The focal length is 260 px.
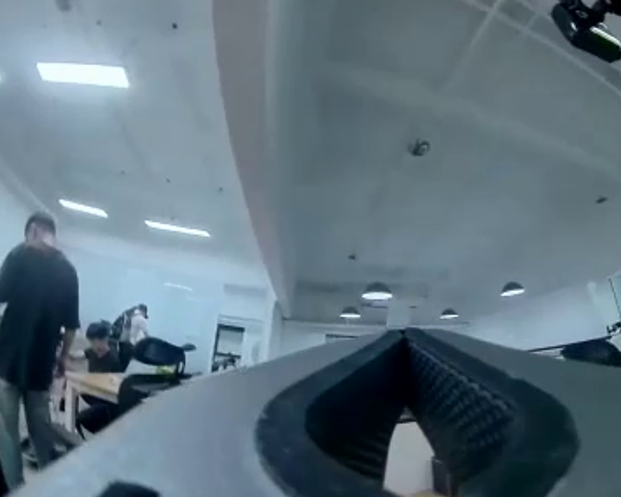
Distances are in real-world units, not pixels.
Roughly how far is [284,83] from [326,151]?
2.019 meters

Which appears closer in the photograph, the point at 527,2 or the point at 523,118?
the point at 527,2

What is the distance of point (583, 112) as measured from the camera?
167.5 centimetres

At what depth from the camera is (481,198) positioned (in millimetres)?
3468

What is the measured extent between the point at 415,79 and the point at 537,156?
210.4 cm

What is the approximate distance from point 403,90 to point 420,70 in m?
0.278

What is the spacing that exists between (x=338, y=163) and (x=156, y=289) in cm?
428.1

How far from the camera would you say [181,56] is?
2459 millimetres

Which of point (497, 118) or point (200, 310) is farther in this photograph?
point (200, 310)

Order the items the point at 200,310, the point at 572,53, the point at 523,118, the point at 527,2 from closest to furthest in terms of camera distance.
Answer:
1. the point at 527,2
2. the point at 572,53
3. the point at 523,118
4. the point at 200,310

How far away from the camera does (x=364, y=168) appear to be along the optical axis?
340.5cm

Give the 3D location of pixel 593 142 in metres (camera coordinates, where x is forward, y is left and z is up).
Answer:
(1.944, -3.595, 1.291)

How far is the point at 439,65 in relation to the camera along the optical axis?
6.159ft

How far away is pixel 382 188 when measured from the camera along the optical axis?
3.701 metres

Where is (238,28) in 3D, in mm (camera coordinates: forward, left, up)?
(793, 316, 763)

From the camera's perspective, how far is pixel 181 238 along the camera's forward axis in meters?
5.823

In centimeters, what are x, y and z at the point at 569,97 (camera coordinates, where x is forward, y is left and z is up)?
(159.8, -264.9, 157.3)

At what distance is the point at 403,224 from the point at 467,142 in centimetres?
200.5

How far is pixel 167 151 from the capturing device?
384.0cm

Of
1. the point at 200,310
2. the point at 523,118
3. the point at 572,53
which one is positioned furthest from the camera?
the point at 200,310

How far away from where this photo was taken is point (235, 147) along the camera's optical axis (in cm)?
143.6

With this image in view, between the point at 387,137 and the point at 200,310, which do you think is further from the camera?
the point at 200,310

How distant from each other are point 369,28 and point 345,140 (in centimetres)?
139.3
